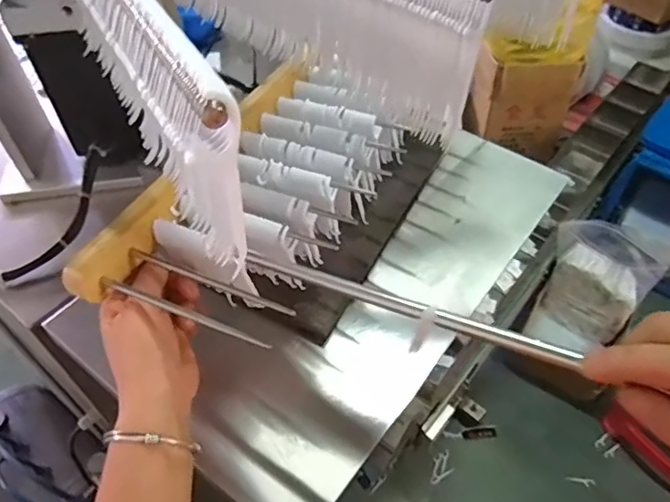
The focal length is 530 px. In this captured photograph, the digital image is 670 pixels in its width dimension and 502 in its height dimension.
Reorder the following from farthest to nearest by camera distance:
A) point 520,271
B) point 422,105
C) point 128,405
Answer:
point 520,271
point 128,405
point 422,105

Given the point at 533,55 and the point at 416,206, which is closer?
the point at 416,206

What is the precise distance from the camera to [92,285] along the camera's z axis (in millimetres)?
350

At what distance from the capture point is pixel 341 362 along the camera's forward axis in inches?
17.77

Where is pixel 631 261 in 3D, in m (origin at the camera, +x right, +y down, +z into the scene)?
(0.757, 0.027, 1.363)

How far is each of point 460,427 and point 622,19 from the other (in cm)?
173.8

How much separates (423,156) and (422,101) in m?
0.36

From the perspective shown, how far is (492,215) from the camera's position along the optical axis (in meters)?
0.56

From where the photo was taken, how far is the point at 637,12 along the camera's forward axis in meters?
2.07

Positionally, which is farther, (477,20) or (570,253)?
(570,253)

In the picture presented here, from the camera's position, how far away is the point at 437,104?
228mm

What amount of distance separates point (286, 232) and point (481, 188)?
30.0 centimetres

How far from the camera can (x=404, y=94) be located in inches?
9.34

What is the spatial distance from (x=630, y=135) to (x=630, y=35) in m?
0.75

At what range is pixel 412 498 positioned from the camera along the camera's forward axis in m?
1.33

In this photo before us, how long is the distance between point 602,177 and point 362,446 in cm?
150.5

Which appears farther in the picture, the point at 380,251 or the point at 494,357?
the point at 494,357

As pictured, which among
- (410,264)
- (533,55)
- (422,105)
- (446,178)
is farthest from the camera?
(533,55)

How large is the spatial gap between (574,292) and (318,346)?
118.3 centimetres

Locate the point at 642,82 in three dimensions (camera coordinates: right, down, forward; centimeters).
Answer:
(107.2, -58.8, 186.1)

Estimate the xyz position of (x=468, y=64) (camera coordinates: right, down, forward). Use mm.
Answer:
(52, -73, 208)

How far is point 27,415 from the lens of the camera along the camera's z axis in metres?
1.19

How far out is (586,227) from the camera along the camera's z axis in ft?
4.64
